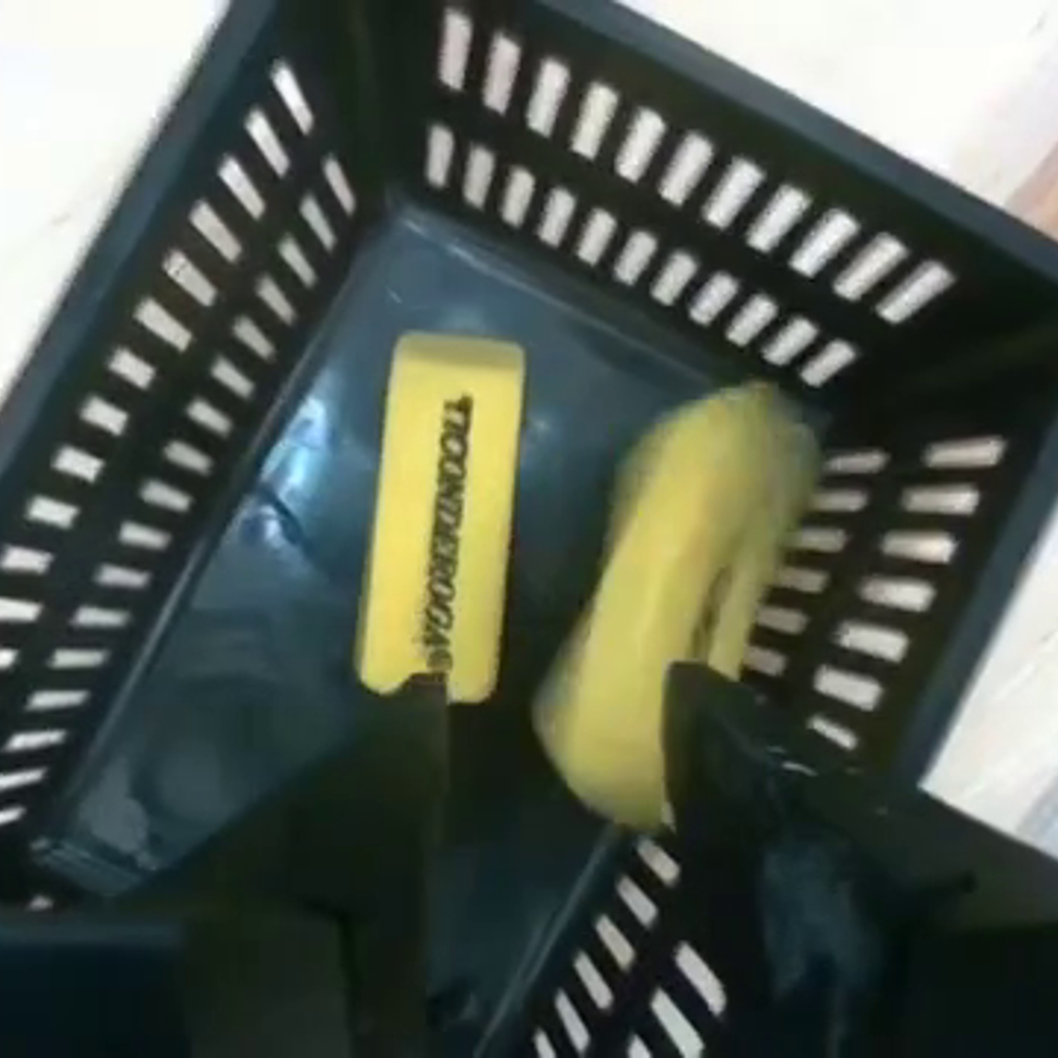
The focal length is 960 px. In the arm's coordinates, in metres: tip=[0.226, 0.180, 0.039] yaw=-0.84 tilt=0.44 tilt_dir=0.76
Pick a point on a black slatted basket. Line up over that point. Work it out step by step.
Black slatted basket: at (92, 530)
Where the gripper would land: (546, 681)
Error right in the image ≈ -0.066 m
Error up in the image ≈ 0.023 m
Image right, in the arm's axes = (cos(yaw), sin(yaw)) = (cos(-0.84), sin(-0.84)) = (0.667, -0.745)
Image up, in the arm's axes = (-sin(yaw), cos(yaw)) = (0.745, 0.667)
Move = error right · image right + error up · image up = -0.066 · (0.667, -0.745) + 0.023 · (0.745, 0.667) = (-0.027, 0.065) m
Target = tip + move = (0.226, 0.180) + (-0.027, 0.065) = (0.199, 0.245) m
Length of the move = √((-0.027)² + 0.065²) = 0.070 m
Lined up before the move (within 0.02 m)? 0.070 ≥ 0.02, so no
